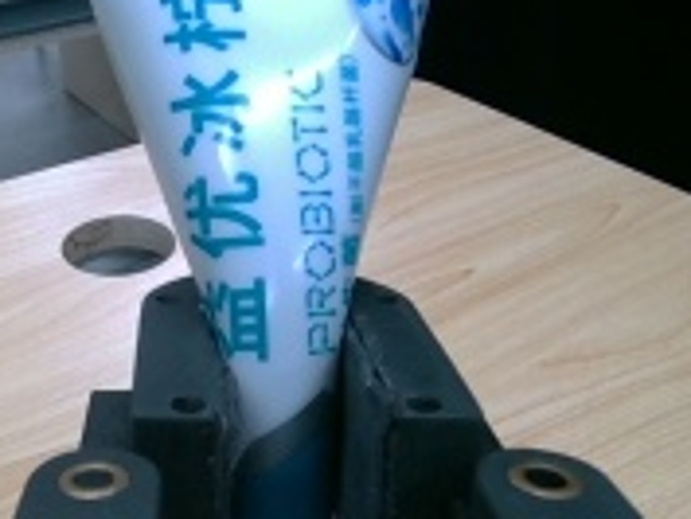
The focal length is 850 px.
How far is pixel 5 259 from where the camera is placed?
341 mm

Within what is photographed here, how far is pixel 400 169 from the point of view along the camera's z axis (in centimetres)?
43.8

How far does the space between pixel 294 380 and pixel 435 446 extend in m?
0.02

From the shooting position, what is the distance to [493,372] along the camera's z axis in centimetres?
30.7

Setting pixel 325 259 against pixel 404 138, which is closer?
pixel 325 259

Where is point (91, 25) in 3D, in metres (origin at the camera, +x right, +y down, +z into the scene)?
(-0.441, -0.409, 1.441)

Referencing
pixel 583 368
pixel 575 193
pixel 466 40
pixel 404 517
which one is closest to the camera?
pixel 404 517

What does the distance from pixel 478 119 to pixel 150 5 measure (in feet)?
1.40

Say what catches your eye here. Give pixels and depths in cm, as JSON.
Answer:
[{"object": "white toothpaste tube", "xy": [255, 107], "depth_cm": 8.5}]

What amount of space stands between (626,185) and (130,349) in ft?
0.85

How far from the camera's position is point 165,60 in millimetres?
84

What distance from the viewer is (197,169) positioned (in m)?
0.09

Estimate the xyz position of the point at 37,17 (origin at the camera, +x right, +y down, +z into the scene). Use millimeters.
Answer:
(-514, -407, 1370)

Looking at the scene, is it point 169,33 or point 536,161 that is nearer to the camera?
point 169,33

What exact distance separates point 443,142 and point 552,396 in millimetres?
201

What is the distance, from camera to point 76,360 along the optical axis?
29.1 centimetres

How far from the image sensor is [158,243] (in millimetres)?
364

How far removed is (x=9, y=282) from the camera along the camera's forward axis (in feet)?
1.08
